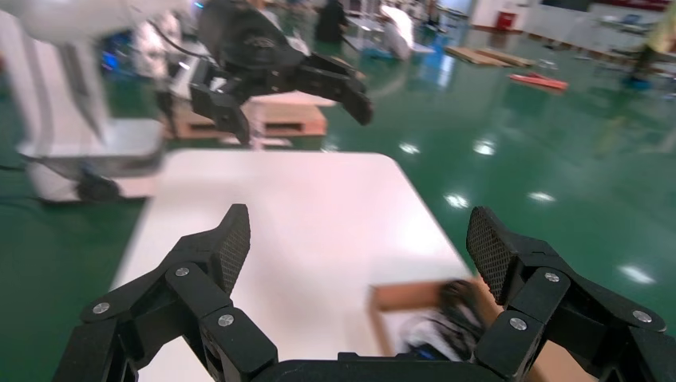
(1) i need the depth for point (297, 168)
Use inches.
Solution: ~32.9 in
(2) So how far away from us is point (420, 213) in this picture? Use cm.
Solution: ~72.2 cm
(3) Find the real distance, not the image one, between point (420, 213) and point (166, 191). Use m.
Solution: ~0.529 m
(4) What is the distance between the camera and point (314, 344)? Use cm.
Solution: ~47.6 cm
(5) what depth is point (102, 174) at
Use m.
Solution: ~1.539 m
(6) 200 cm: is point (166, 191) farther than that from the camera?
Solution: no
